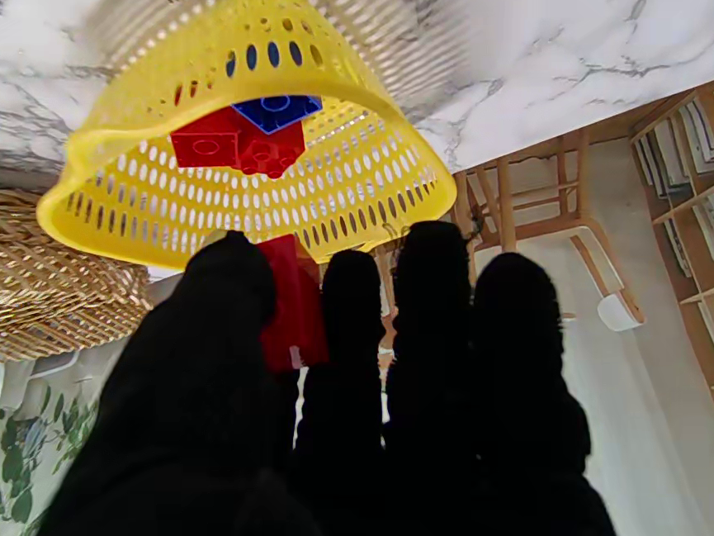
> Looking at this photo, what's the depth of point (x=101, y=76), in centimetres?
approximately 19.9 centimetres
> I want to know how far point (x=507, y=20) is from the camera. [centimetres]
approximately 21.6 centimetres
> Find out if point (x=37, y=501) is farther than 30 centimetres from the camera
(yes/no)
yes
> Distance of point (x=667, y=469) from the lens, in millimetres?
approximately 528 millimetres
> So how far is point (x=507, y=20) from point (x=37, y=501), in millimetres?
approximately 1104 millimetres
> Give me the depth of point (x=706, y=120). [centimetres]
approximately 67.1 centimetres
